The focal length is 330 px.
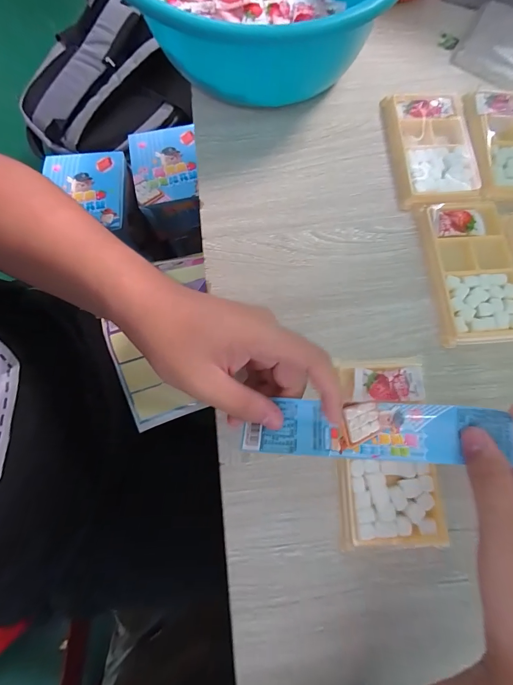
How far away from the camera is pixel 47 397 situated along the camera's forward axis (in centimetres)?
37.1

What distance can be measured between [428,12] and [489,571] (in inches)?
22.18

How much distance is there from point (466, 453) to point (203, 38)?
351 mm

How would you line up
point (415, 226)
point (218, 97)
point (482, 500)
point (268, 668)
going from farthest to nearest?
point (218, 97)
point (415, 226)
point (268, 668)
point (482, 500)

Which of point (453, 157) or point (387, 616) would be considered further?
point (453, 157)

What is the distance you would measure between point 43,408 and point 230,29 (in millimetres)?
388

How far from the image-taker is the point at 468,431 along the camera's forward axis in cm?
19.3

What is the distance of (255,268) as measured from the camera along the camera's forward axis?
0.301 metres

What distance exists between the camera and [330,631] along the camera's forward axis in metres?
0.238

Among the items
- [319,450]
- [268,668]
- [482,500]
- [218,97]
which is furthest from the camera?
[218,97]

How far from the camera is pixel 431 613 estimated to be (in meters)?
0.234

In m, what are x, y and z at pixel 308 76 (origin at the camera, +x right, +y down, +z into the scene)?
(0.050, -0.251, 0.282)

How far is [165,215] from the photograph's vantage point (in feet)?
2.124

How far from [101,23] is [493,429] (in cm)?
105.7

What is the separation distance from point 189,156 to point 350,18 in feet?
1.509

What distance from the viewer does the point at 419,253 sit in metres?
0.294

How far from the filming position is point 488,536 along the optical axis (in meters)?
0.164

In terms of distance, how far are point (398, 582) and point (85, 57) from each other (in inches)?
42.39

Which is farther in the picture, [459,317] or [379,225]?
[379,225]

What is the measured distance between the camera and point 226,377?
206 millimetres

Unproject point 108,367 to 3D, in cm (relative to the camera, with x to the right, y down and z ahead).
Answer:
(-17.5, 2.5, 41.7)

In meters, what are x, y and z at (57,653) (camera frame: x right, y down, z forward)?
(-0.447, 0.703, 0.853)

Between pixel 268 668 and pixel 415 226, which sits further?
pixel 415 226
